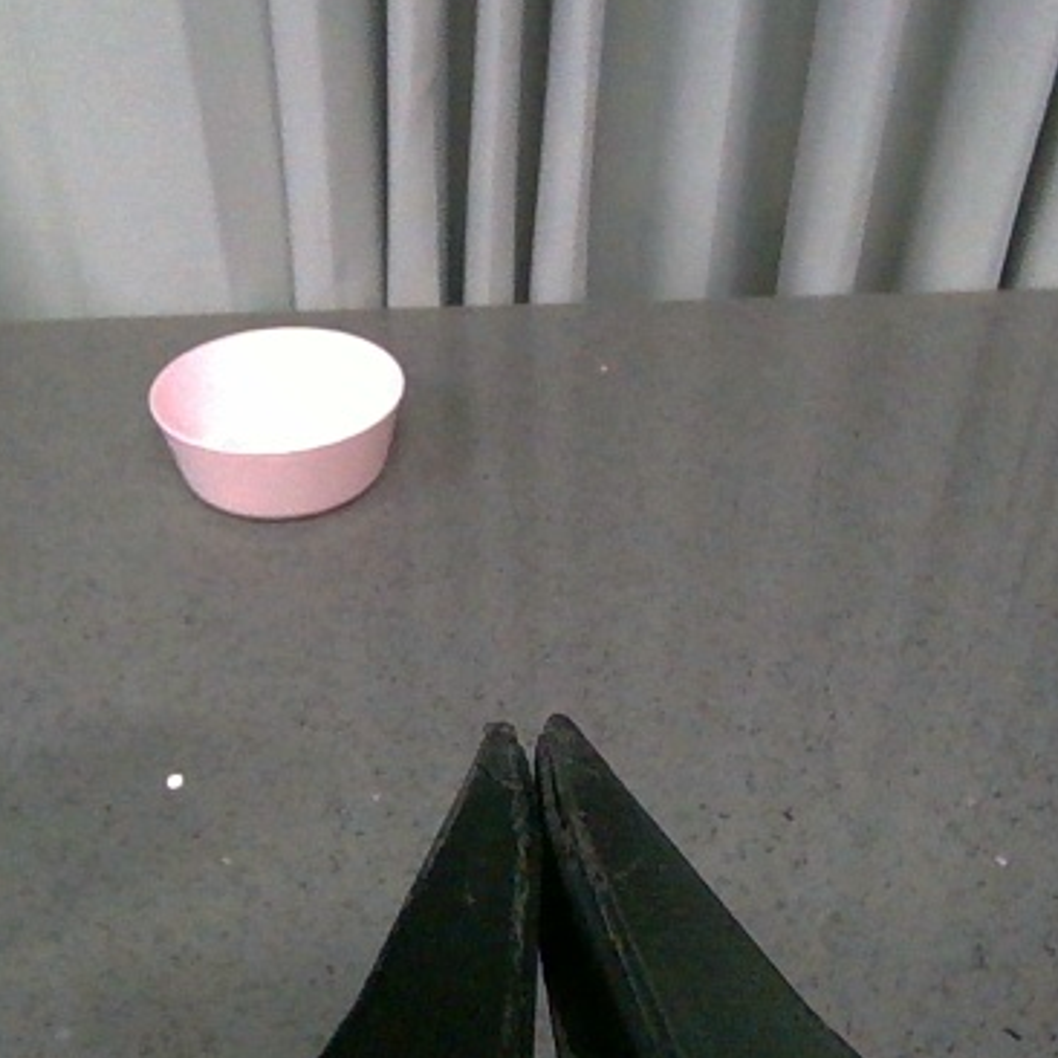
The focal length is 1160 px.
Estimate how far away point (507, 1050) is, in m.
0.063
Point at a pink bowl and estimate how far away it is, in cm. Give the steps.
Position in the image: (276, 420)
Edges: (157, 423), (394, 423)
Span in pixels = 394 - 157 = 237 px
Physical span ~ 11.1 cm
Depth = focal length * physical span / span in pixels = 1160 * 11.1 / 237 = 54.3 cm
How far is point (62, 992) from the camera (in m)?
0.330
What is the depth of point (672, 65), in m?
0.648
